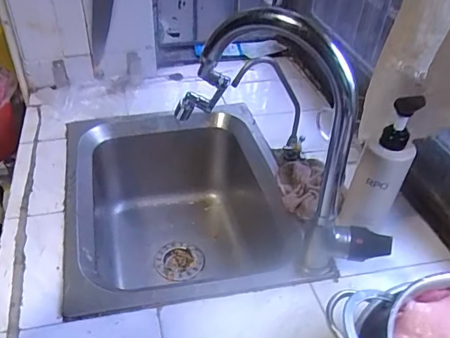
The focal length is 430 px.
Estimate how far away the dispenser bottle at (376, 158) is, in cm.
63.8
